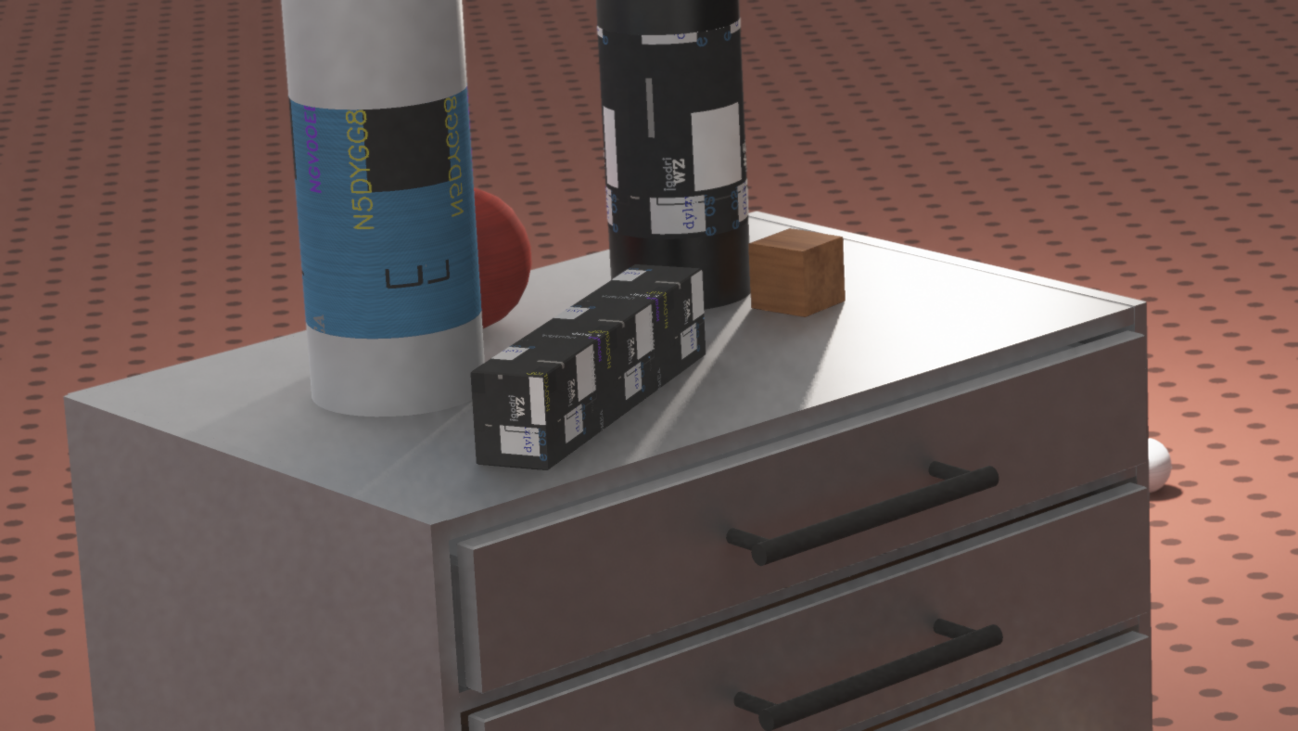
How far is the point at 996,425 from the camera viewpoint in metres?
2.002

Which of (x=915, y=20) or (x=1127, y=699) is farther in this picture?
(x=915, y=20)

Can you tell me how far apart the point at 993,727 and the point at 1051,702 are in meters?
0.044

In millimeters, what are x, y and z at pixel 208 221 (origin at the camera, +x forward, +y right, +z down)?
(3761, -419, -137)

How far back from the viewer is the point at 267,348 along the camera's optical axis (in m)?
2.077

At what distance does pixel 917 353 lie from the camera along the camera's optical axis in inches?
79.08

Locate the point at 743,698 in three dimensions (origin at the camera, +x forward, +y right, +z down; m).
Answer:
(1.912, 0.045, 0.161)

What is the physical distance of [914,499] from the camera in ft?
6.310

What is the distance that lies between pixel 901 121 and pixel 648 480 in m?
1.965

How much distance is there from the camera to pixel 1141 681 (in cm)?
211.5

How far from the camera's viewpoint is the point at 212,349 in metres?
3.336

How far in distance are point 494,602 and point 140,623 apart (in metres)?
0.273

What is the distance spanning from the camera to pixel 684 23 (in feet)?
6.768

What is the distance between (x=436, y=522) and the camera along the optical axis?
1.788 m

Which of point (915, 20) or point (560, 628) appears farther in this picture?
point (915, 20)

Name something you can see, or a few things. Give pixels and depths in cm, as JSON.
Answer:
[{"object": "cube", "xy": [796, 272], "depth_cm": 207.9}]

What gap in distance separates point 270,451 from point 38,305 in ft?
5.365

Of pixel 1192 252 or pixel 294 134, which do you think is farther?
pixel 1192 252
